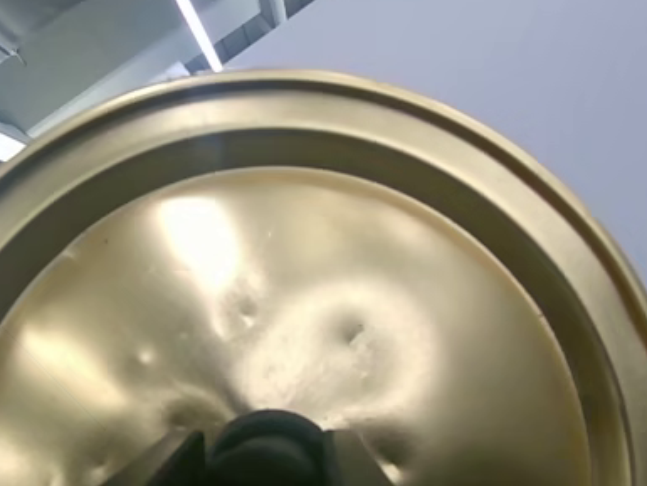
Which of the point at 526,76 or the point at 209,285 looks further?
the point at 526,76

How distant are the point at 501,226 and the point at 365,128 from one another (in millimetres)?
35

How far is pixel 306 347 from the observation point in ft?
0.45

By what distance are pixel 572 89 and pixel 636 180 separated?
2.11 inches

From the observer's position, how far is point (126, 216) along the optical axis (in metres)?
0.14

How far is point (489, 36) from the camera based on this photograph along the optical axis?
32.6 cm

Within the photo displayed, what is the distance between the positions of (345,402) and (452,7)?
9.90 inches

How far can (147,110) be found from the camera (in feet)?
0.47

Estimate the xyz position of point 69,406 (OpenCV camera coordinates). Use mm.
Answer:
(-53, 34, 134)

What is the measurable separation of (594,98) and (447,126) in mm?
214

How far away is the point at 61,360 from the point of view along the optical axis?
13.5 centimetres

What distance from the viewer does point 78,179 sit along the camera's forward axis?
0.14 metres

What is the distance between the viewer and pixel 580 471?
0.13m

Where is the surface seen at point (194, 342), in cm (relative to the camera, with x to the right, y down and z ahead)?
(-2.7, 2.1, 13.7)

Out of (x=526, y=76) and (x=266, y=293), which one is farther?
(x=526, y=76)

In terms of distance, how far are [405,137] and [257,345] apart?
0.05 meters

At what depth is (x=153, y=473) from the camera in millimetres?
97

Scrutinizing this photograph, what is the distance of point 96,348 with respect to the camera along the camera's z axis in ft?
0.45

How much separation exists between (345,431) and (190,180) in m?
0.06

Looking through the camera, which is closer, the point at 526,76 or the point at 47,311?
the point at 47,311

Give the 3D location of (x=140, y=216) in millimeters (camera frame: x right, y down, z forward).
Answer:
(-40, -6, 144)
